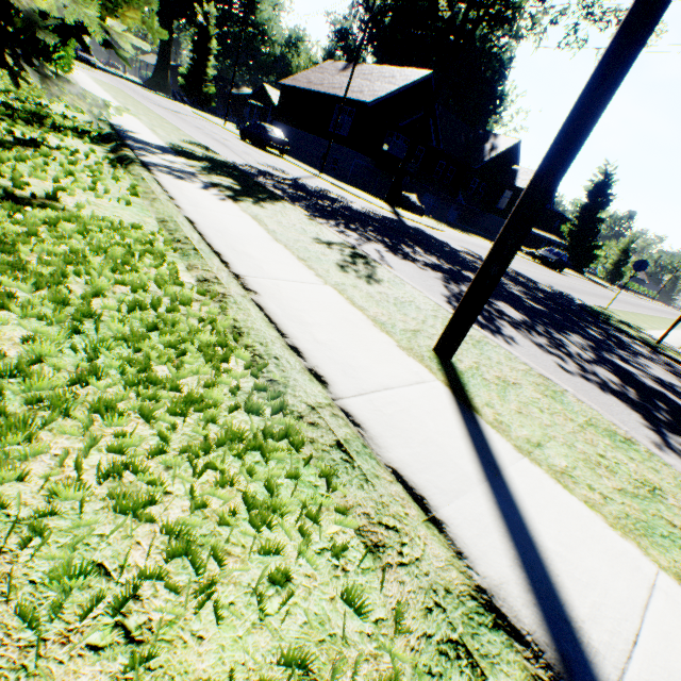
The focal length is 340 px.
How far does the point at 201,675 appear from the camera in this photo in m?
0.98

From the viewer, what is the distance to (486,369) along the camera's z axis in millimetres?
3541

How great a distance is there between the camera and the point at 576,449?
2.76 m

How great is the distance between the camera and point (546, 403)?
3344mm

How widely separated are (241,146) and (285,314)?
69.7ft

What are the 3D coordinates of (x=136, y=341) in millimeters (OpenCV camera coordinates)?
(-1211, 3, 2023)

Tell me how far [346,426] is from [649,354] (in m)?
11.0

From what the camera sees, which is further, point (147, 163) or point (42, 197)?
point (147, 163)

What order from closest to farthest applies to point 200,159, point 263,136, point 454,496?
point 454,496, point 200,159, point 263,136

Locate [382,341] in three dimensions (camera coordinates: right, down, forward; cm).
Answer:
(40, 1, 321)

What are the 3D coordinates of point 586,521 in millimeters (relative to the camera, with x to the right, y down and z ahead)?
(1467, 1080, 2027)

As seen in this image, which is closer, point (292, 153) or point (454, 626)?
point (454, 626)

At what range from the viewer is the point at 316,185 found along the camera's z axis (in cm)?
1588

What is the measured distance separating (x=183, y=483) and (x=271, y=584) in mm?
526

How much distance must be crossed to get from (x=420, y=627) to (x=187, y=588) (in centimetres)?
84

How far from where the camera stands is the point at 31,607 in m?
0.92

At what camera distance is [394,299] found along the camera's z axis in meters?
4.48

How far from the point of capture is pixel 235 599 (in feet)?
3.80

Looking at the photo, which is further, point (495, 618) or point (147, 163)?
point (147, 163)

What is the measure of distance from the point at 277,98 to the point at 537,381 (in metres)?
58.7

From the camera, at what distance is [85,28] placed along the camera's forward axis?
105 inches

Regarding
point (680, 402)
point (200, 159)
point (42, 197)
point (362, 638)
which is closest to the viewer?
point (362, 638)

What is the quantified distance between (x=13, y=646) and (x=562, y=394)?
4363mm
